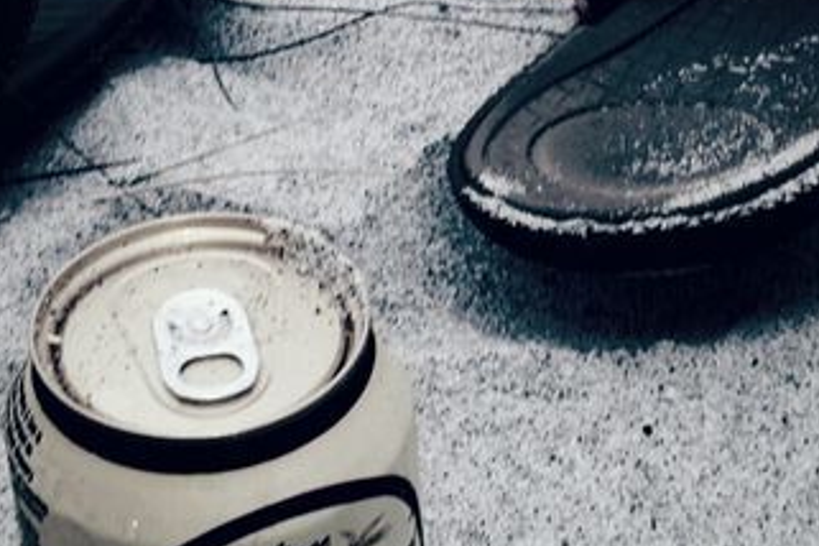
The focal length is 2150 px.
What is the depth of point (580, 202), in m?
0.495
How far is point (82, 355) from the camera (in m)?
0.341
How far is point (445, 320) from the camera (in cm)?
51.7
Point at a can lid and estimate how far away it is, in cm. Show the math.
Pixel: (200, 343)
Edge pixels: (34, 366), (368, 320)
Apparent span = sqrt((368 - 34)^2 + (366 - 320)^2) = 337 px
Actual span: about 5.4 cm
Depth = focal length * actual span / apparent span = 2150 * 5.4 / 337 = 34.5 cm
